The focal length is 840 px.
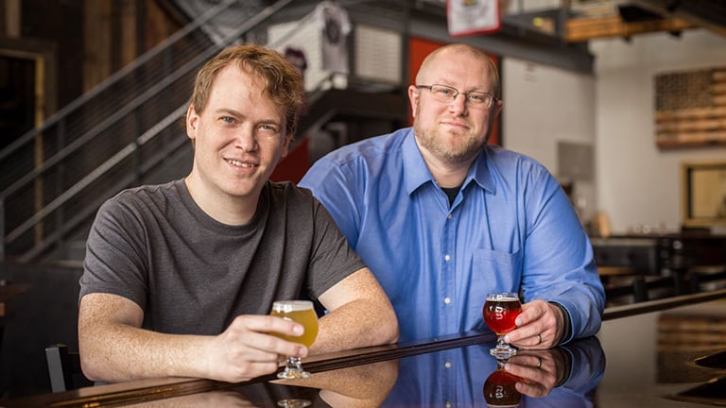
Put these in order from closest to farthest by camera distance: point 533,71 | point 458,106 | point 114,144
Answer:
point 458,106, point 114,144, point 533,71

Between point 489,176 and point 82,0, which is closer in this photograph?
point 489,176

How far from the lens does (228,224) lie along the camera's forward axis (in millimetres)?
1873

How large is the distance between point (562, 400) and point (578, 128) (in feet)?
39.3

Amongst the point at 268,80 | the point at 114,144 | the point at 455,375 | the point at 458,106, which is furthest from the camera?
the point at 114,144

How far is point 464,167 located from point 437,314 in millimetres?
437

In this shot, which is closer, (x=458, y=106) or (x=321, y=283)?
(x=321, y=283)

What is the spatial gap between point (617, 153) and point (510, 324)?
1193cm

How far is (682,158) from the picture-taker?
1243cm

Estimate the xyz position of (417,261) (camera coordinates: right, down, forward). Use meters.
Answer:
(0.15, 0.16, 2.39)

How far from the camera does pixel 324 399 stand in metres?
1.26

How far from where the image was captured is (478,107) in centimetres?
237

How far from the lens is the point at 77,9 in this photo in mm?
8172

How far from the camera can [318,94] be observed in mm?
7305

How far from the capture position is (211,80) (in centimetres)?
183

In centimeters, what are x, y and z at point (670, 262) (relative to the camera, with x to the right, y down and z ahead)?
(281, 53, 768)

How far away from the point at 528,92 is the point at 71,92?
6287 millimetres

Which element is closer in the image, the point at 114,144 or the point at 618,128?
the point at 114,144

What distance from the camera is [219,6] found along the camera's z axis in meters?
8.75

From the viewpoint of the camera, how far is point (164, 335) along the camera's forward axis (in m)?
1.53

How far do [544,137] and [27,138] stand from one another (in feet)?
23.9

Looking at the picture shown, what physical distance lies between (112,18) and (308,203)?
22.9 feet

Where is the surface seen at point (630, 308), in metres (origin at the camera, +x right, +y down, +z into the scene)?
(0.81, 0.32, 2.55)
